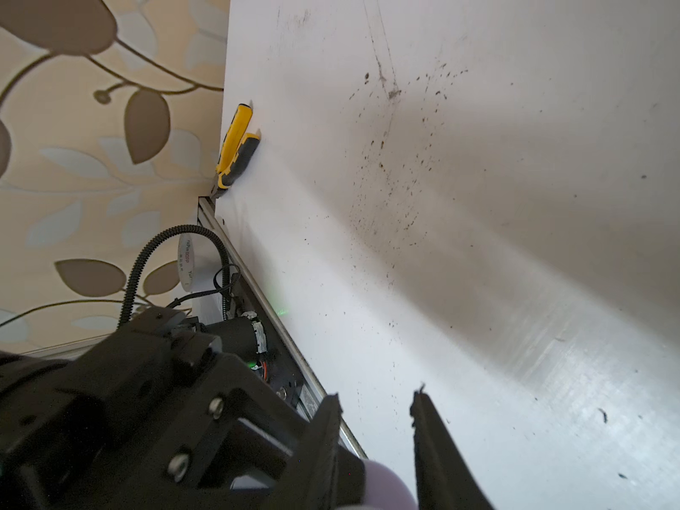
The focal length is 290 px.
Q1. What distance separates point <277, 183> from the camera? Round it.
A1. Looking through the camera, point <277, 183> is about 13 inches away.

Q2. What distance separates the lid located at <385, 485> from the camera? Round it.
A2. Looking through the camera, the lid located at <385, 485> is about 4 inches away.

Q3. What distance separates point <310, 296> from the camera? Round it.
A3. Looking through the camera, point <310, 296> is about 12 inches away.

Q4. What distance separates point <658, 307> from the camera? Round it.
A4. Looking through the camera, point <658, 307> is about 4 inches away.

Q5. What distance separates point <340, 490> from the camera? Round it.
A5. Looking through the camera, point <340, 490> is about 4 inches away.

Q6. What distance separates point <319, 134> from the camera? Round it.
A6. Looking through the camera, point <319, 134> is about 10 inches away.

